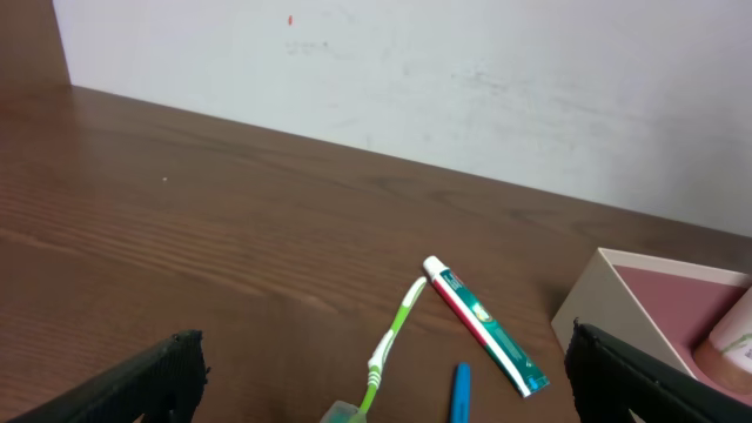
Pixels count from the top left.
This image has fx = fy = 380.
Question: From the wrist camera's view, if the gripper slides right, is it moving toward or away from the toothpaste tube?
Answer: toward

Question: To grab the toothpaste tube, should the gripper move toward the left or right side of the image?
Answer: right

